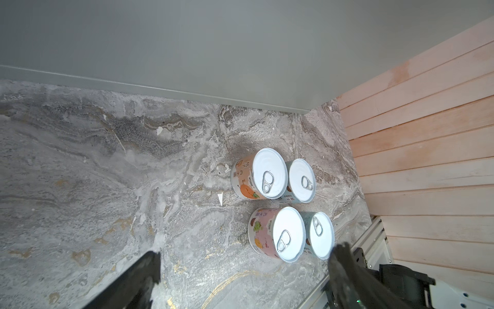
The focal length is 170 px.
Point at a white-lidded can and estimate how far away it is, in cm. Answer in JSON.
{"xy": [259, 172], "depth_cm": 26.0}
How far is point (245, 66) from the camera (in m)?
0.233
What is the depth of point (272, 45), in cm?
20.7
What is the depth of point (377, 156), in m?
0.622
